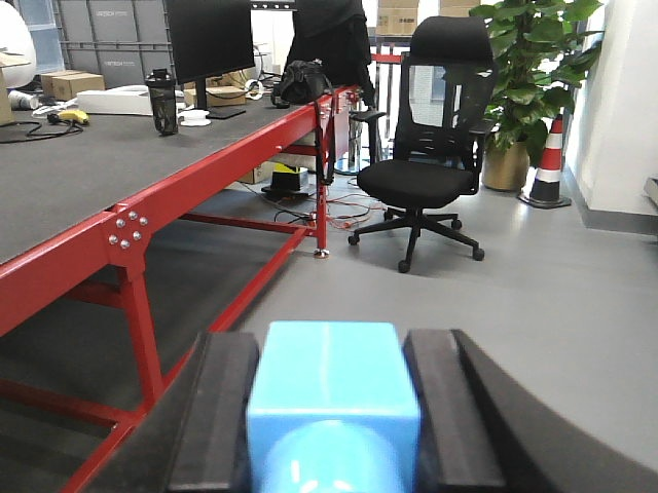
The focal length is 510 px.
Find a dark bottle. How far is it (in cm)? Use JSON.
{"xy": [162, 103], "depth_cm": 154.6}
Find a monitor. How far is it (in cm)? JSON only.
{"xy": [211, 42], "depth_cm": 178.9}
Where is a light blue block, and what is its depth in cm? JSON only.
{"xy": [334, 375], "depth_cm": 9.1}
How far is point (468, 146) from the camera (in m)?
2.43
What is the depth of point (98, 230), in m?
1.00
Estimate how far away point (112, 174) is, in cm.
128.0
